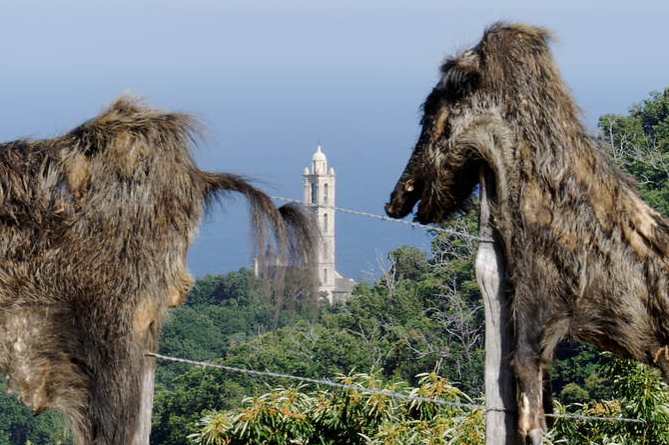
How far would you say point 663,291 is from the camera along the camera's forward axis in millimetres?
7392

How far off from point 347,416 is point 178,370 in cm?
4717

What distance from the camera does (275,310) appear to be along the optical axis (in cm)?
807

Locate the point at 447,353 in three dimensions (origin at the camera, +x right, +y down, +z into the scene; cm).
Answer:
(208, 240, 4745)

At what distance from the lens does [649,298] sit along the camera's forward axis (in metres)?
7.40

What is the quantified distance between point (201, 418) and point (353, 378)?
1.37 metres

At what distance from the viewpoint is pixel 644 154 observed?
7190cm

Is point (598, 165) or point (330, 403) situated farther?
point (330, 403)

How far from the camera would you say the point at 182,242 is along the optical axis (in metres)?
7.44

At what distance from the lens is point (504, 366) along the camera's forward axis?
24.0ft

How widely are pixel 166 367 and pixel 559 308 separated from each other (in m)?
49.3

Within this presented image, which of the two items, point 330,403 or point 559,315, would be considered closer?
point 559,315

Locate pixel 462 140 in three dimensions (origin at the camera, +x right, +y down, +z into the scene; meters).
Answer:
(0.37, -0.23, 7.38)

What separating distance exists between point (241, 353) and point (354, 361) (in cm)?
367

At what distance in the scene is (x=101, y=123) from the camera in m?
7.41

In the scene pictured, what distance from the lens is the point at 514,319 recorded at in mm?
7253

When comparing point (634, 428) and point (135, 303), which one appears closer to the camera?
point (135, 303)

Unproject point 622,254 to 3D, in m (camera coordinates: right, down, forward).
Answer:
(0.82, 0.09, 7.37)

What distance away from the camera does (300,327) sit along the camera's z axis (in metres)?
58.4

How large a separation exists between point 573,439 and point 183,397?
3606cm

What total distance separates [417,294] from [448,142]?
5789 cm
